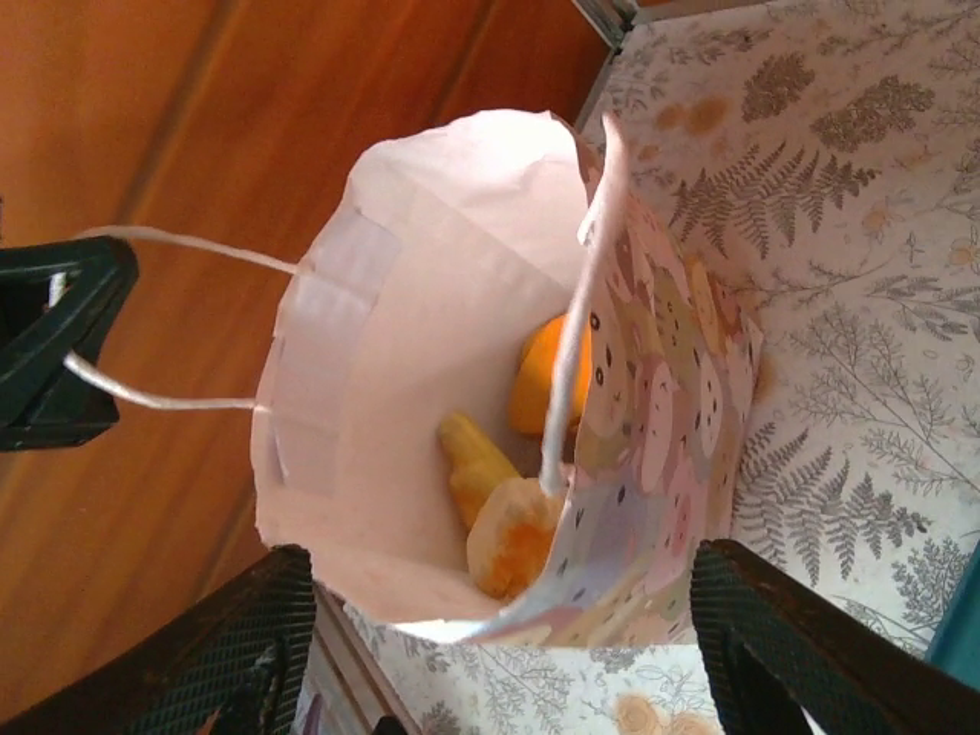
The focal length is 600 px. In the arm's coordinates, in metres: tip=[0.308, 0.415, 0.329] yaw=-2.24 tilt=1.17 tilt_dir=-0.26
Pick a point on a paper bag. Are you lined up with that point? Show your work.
Paper bag: pixel (447, 253)
Going straight down, the gripper lands at: (937, 671)
Offset right in the image ≈ -0.127 m
Offset up in the image ≈ 0.208 m
Image right, in the arm's axes = (cos(yaw), sin(yaw)) = (cos(-2.24), sin(-2.24)) = (-0.620, -0.784)
Image up, in the arm's axes = (-sin(yaw), cos(yaw)) = (0.784, -0.620)
Move = offset right × image right + offset up × image up = -0.127 × (-0.620, -0.784) + 0.208 × (0.784, -0.620) = (0.242, -0.029) m
Goal = tip + move = (0.308, 0.415) + (0.242, -0.029) = (0.550, 0.386) m
Distance to move = √(0.242² + (-0.029)²) = 0.244 m
Lined up (within 0.02 m)? 0.244 ≥ 0.02, so no
